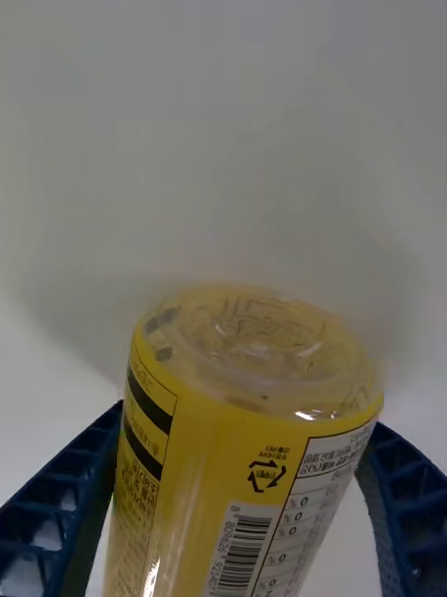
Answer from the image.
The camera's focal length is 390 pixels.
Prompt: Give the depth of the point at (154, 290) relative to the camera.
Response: 13.1 cm

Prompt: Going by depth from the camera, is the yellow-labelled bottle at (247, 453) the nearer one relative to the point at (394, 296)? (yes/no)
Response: yes

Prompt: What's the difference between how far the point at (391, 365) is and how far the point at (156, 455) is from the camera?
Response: 4.4 cm

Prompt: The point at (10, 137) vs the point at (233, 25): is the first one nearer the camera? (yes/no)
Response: no

